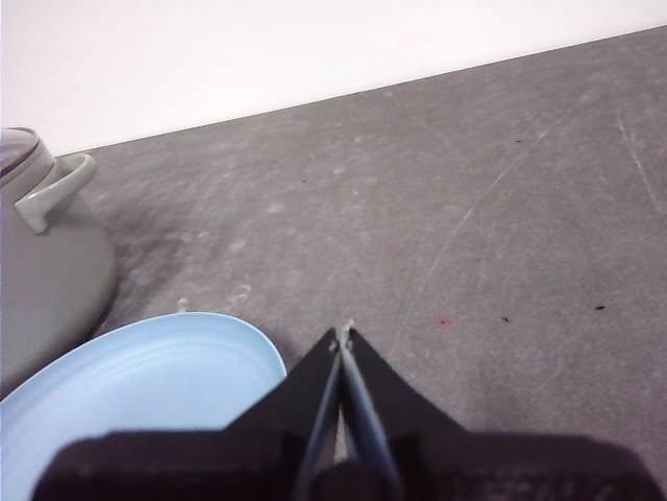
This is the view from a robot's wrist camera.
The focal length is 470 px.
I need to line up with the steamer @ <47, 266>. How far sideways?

left: 19.5cm

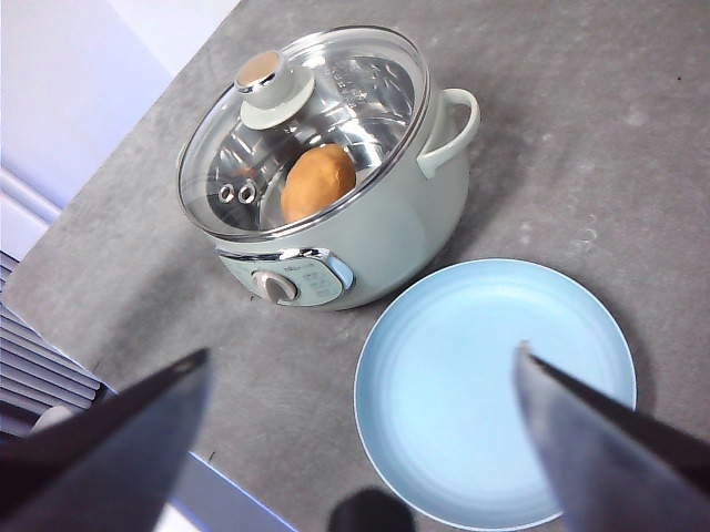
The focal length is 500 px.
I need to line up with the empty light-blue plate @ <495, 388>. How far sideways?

right: 9.8cm

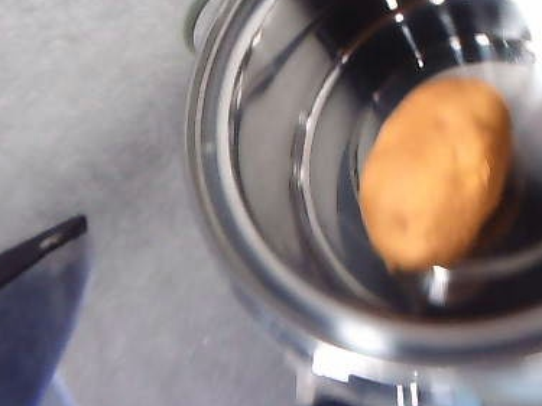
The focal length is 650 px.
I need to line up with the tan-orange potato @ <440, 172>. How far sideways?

right: 5.1cm

